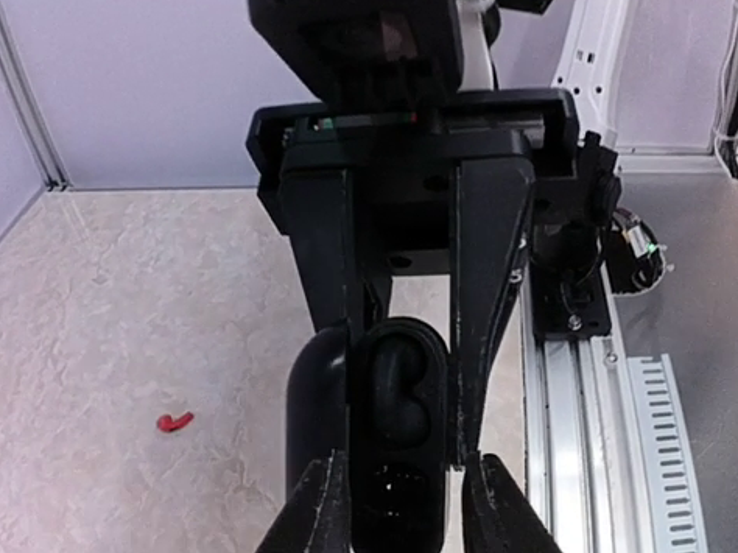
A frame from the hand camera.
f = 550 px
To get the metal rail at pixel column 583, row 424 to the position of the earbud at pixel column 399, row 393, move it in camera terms 14 centimeters left, 13 centimeters up and 27 centimeters back.
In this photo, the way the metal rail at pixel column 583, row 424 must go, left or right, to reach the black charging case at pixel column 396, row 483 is left.
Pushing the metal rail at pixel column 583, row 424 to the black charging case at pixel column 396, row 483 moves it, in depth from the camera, closer
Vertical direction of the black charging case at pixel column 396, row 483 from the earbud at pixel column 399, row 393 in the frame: down
